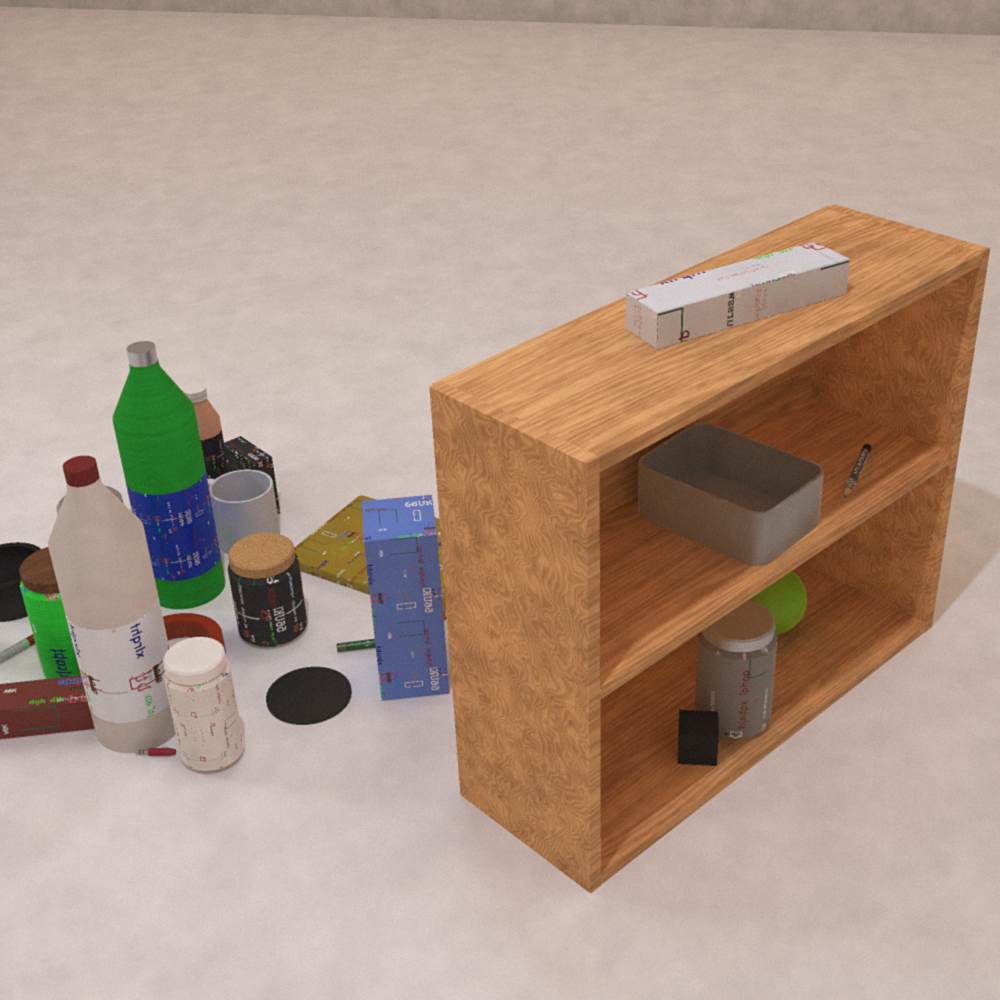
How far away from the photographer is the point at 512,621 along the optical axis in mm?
1147

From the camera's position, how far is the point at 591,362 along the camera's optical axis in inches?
44.38

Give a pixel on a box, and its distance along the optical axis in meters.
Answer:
(735, 294), 1.155 meters

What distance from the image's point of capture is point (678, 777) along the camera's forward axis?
132.5 cm

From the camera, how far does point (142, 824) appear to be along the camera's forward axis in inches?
51.94

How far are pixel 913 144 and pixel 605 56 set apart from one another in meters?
0.961

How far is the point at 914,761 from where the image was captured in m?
1.349

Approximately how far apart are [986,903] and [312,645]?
73.3cm

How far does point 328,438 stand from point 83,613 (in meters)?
0.663

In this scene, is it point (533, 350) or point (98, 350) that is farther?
point (98, 350)

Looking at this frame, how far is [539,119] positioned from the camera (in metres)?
3.108

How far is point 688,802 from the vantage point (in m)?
1.297

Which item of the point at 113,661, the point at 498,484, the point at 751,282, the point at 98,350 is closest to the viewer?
the point at 498,484

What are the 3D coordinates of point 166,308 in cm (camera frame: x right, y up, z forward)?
(-55.2, 31.7, 232.3)

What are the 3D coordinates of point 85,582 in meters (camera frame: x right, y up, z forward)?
(-0.382, -0.076, 1.292)

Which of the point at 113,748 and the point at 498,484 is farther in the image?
the point at 113,748

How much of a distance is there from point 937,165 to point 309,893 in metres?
2.087

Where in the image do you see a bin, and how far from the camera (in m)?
(735, 481), 1.359 m

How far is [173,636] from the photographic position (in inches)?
61.34
